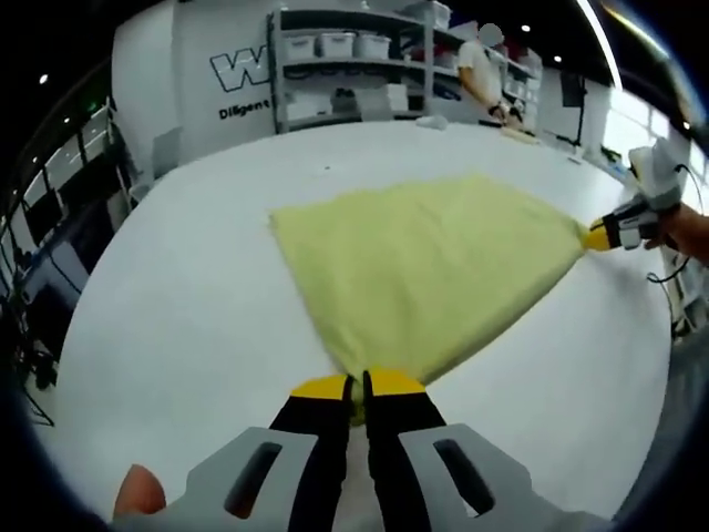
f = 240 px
* **shallower of point (536, 315) and point (389, 69):** point (536, 315)
* **estimated depth of point (315, 112):** 66.7 inches
* **lens-to-point (351, 349) distance:** 5.0 inches
* **point (527, 361) vs point (209, 163) farther:** point (209, 163)
* **depth to point (445, 105):** 42.8 inches
